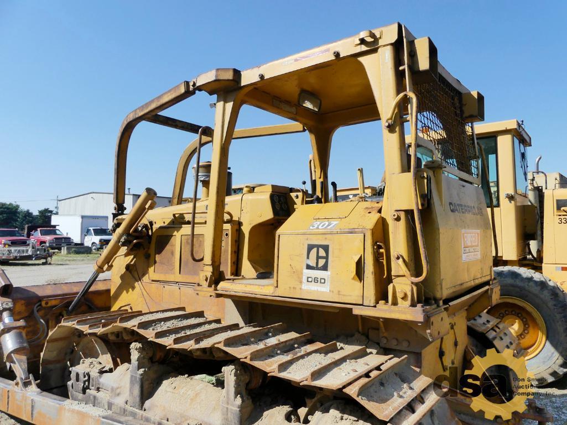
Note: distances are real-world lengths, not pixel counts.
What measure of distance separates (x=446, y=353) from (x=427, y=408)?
1057 millimetres

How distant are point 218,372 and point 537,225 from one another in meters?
5.40

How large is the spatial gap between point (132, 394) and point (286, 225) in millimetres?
1881

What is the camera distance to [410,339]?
290cm

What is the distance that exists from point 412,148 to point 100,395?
11.1ft

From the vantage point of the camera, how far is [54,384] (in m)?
4.47

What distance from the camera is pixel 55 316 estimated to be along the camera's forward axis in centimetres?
509

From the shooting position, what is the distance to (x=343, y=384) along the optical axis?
2350 mm

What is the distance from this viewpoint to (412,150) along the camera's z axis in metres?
2.53

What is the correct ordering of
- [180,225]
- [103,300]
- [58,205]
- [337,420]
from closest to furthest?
[337,420] → [180,225] → [103,300] → [58,205]

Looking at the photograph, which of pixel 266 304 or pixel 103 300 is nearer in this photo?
pixel 266 304

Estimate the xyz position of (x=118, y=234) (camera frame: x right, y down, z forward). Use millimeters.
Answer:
(-1774, 231, 4727)

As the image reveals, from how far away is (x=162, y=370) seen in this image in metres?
3.66

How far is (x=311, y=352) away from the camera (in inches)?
114

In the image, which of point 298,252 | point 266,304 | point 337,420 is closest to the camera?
point 337,420

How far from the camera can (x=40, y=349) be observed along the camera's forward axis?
16.2 ft

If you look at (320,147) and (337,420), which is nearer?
(337,420)

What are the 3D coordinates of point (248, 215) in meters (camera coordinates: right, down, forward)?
(-0.32, 0.03, 4.04)

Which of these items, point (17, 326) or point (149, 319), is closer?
point (149, 319)

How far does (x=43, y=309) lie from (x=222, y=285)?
8.73 ft

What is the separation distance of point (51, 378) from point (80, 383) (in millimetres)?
539

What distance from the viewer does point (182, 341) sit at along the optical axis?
3.11m

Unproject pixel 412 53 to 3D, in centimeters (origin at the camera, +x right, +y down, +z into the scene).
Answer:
(81, -100, 278)
